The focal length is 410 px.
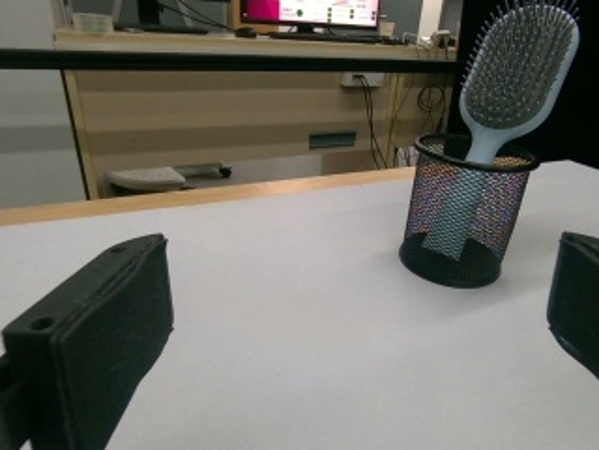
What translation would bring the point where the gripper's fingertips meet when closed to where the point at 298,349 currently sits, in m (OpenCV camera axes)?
(-0.014, 0.066, 0.128)

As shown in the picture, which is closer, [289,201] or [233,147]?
[289,201]

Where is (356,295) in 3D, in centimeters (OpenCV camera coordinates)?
(4.1, 5.1, 29.2)

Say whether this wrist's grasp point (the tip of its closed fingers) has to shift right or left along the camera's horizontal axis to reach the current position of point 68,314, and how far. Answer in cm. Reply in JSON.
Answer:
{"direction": "left", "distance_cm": 4.9}

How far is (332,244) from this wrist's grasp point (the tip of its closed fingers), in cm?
24.8

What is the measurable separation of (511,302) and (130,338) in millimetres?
286

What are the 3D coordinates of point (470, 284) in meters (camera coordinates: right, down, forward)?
(0.130, 0.045, 0.303)

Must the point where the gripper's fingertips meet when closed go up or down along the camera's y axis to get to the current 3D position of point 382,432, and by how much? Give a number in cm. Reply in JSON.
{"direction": "down", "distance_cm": 9.2}

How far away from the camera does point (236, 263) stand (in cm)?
32.6

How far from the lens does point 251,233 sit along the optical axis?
374 mm

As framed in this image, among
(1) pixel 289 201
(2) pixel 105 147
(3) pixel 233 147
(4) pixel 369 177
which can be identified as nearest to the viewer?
(1) pixel 289 201

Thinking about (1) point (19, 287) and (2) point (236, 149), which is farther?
(2) point (236, 149)

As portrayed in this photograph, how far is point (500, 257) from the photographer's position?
30.5cm

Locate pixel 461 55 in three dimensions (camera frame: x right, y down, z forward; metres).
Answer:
(0.552, -0.578, 1.359)

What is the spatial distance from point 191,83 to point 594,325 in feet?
4.627

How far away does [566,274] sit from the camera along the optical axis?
86 mm

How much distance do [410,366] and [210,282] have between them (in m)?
0.152

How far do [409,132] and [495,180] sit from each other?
1538 millimetres

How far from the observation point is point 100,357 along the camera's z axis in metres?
0.067

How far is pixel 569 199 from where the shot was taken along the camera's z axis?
1.579 feet

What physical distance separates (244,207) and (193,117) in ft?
3.521

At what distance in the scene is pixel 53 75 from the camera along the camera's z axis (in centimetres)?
115.7

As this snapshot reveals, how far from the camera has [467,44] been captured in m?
1.325

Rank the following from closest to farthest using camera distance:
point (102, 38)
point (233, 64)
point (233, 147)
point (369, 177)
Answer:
point (369, 177) < point (233, 64) < point (102, 38) < point (233, 147)

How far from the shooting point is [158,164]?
1.423 meters

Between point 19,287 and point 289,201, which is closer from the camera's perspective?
point 19,287

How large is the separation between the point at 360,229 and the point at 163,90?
1.137 m
